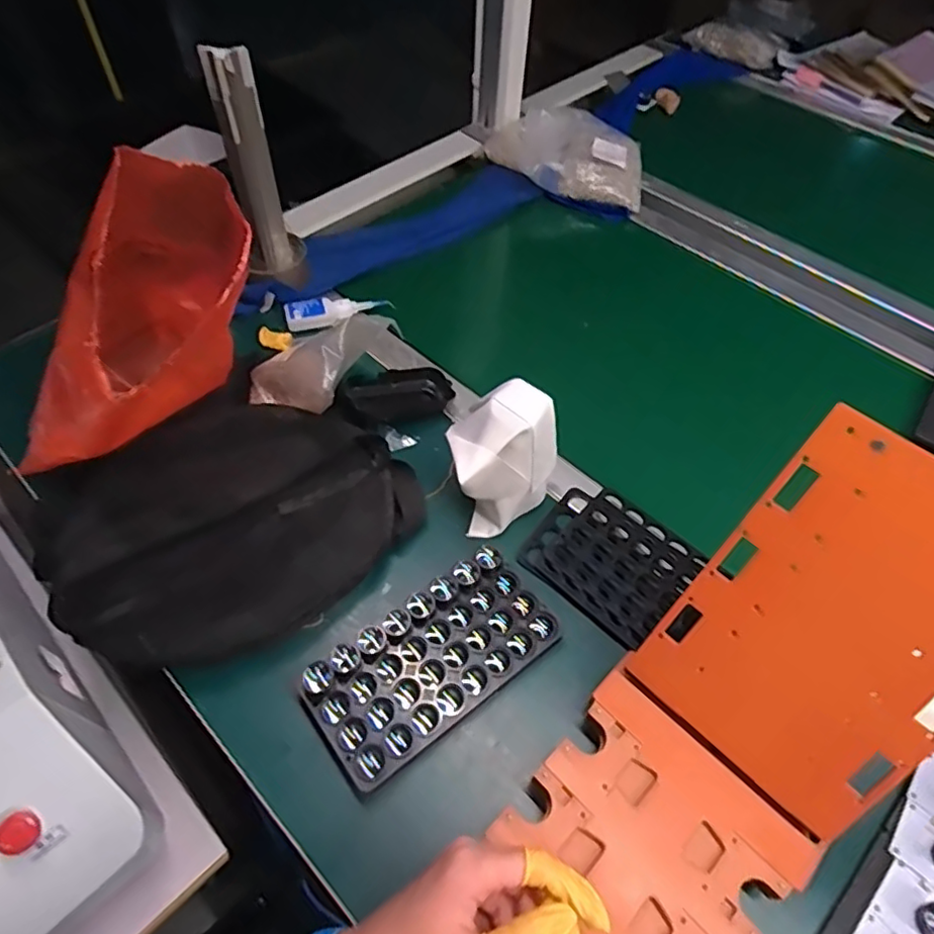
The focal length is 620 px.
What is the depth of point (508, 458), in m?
0.504
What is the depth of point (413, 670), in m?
0.465
